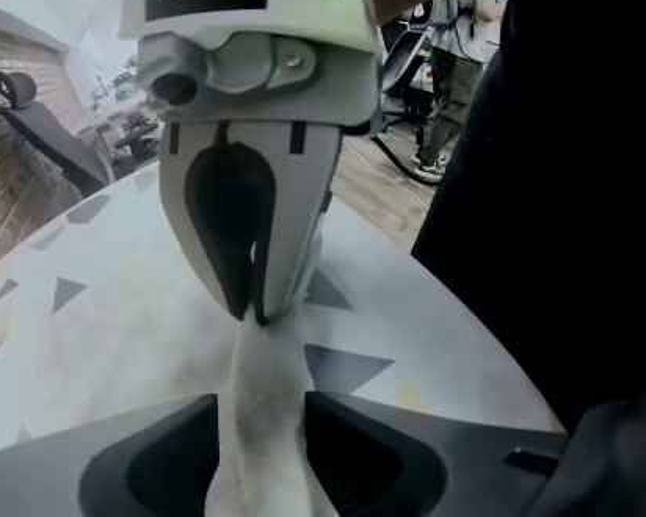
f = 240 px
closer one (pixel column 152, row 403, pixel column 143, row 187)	pixel column 152, row 403
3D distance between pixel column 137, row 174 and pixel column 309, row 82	38 centimeters
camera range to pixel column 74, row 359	12 centimeters
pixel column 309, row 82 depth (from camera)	8 centimeters
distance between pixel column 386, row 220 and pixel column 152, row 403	136 centimeters
